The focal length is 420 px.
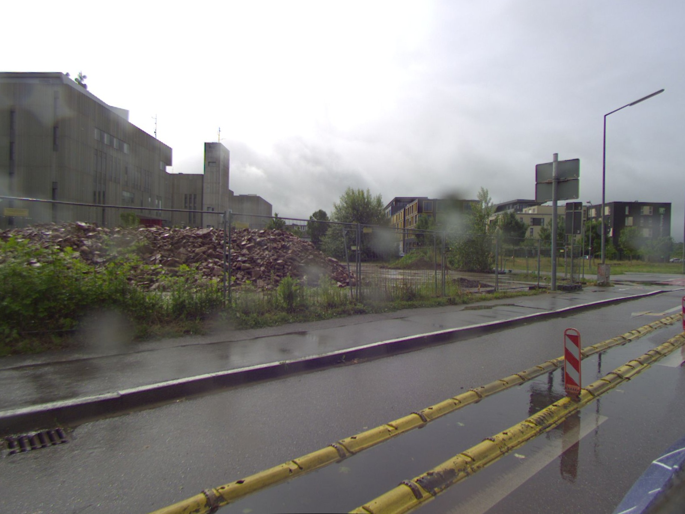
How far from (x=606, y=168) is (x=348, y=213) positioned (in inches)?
1295

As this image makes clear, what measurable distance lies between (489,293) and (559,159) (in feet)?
20.8

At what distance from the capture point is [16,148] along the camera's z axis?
59.1 m

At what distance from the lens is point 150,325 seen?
670 centimetres

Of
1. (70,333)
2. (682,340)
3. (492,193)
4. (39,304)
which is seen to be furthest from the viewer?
(492,193)

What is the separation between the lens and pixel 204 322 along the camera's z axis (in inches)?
288

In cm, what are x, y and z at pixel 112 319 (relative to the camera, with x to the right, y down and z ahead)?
(-360, 95, 651)

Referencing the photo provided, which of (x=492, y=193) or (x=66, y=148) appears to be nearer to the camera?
(x=492, y=193)

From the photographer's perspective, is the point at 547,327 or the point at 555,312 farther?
the point at 555,312

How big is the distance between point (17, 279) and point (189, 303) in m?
2.49

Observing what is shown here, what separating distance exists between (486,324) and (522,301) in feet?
16.2

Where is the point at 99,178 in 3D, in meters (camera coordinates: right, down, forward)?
(-39.96, -12.42, 68.26)

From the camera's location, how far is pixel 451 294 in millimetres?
12547

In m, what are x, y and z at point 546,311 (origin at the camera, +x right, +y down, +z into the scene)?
(5.28, 1.35, 11.28)

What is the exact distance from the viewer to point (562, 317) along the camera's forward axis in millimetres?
11247

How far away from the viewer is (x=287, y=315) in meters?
8.31

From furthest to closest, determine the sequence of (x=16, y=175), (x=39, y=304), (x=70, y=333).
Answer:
(x=16, y=175) → (x=70, y=333) → (x=39, y=304)

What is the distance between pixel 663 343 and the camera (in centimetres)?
787

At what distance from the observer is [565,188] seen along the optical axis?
16.6 m

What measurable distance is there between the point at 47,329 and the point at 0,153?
71.4m

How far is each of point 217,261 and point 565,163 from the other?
13.6 metres

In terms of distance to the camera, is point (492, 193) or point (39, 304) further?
point (492, 193)

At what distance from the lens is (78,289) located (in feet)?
20.5
